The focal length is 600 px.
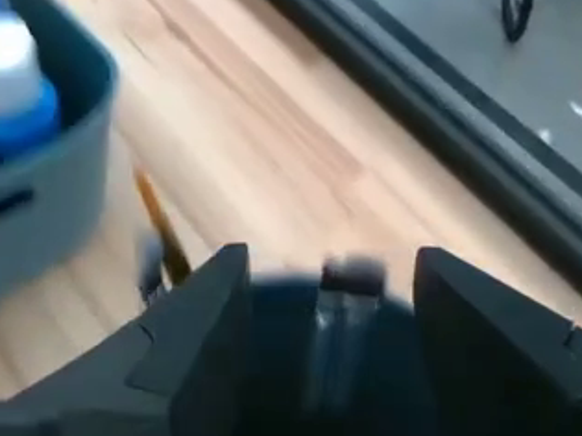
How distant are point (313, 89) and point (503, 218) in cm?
12.6

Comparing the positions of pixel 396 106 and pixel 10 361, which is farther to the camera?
pixel 396 106

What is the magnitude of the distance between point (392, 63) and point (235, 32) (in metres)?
0.098

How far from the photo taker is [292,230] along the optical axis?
282 millimetres

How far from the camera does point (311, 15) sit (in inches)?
13.94

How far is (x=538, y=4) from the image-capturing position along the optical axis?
195.9 centimetres

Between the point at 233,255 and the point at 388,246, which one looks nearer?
the point at 233,255

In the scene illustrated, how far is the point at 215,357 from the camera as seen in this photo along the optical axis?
0.079 meters

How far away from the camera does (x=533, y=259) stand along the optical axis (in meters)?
0.290

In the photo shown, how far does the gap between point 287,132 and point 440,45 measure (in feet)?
5.232

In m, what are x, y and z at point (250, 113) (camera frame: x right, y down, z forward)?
(-0.022, -0.056, 0.323)

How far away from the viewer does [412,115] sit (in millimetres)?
325

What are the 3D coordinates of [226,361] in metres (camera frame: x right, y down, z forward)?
(-0.009, 0.021, 0.087)

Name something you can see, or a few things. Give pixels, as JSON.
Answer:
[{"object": "cup", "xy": [327, 355]}]

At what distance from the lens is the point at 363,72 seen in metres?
0.342

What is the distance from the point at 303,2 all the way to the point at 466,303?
0.311 m

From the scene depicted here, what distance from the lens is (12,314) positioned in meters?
0.239

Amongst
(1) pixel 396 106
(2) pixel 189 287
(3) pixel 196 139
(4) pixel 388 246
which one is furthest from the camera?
(1) pixel 396 106
